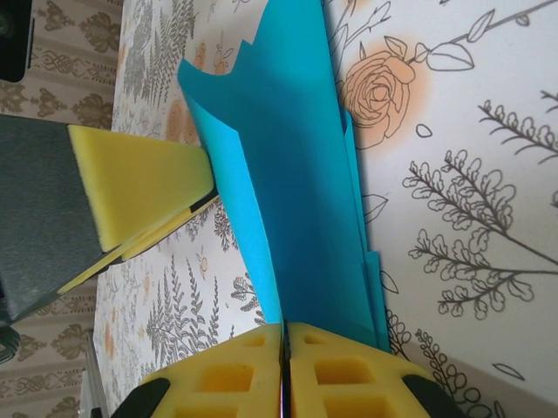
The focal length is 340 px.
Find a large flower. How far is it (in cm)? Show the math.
Position in the image: (375, 91)
Opposite edges: (362, 148), (386, 51)
Apparent size = √((386 − 362)² + (148 − 51)²) = 100 px
True size ≈ 2.6 cm
Depth = focal length × true size / apparent size = 340 × 2.6 / 100 = 8.8 cm
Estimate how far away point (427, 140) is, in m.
0.077
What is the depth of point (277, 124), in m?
0.113
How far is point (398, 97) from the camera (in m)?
0.085
